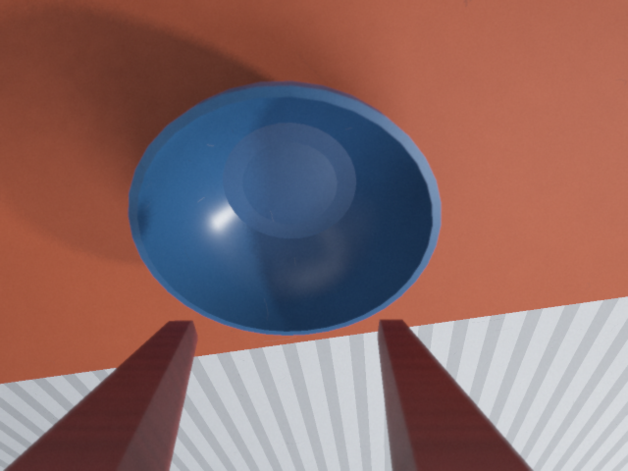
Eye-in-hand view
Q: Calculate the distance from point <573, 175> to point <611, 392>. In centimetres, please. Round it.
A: About 24 centimetres apart.
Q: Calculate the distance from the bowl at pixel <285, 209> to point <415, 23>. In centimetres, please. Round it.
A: About 9 centimetres apart.
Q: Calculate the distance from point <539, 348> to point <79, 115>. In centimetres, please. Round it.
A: About 30 centimetres apart.
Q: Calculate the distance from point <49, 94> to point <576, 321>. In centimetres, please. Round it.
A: About 31 centimetres apart.
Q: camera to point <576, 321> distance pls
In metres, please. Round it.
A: Maybe 0.24 metres.
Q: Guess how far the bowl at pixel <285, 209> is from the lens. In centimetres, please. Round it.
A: About 17 centimetres from the camera.
